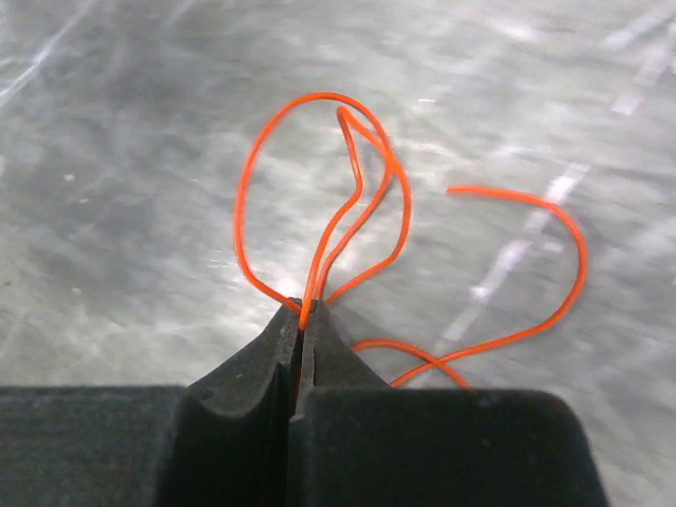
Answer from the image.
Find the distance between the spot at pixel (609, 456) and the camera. About 14.1 cm
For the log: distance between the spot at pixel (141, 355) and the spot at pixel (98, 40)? About 12.0 cm
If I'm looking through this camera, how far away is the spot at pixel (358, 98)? About 14.9 cm
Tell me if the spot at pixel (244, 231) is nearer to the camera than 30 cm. Yep
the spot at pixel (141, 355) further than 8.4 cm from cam Yep
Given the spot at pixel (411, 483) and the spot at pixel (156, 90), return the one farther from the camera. The spot at pixel (156, 90)
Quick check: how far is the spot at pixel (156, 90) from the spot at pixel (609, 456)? About 19.3 cm
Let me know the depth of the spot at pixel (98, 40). About 16.7 cm
